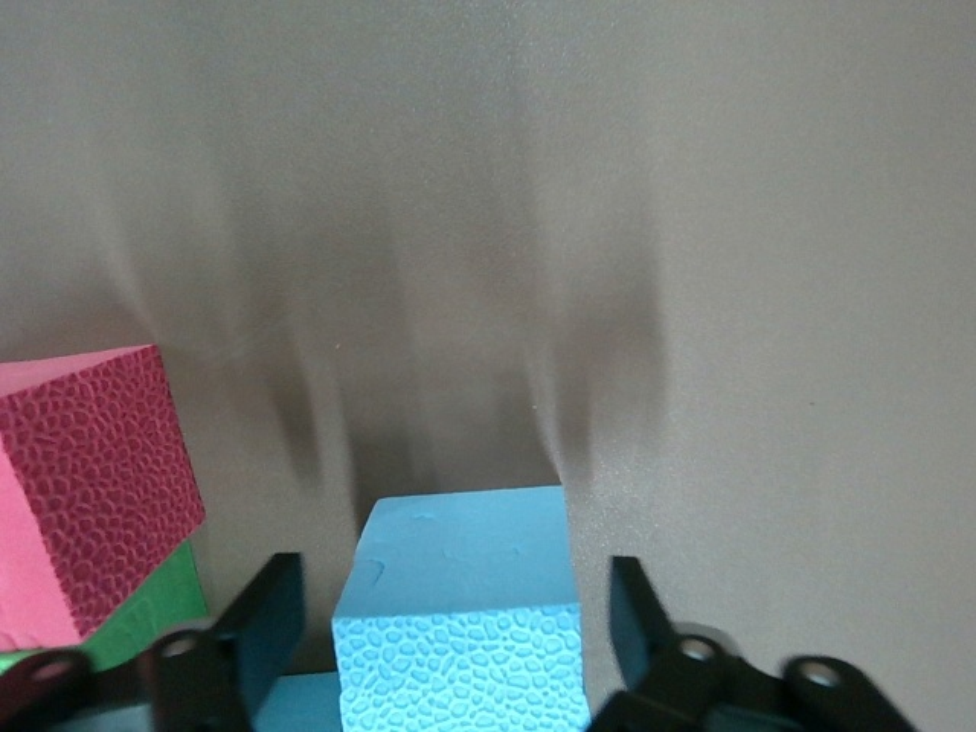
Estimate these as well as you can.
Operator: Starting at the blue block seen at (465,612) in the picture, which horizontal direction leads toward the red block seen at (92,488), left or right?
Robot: Left.
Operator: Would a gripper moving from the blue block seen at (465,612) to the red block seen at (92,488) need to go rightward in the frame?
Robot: No.
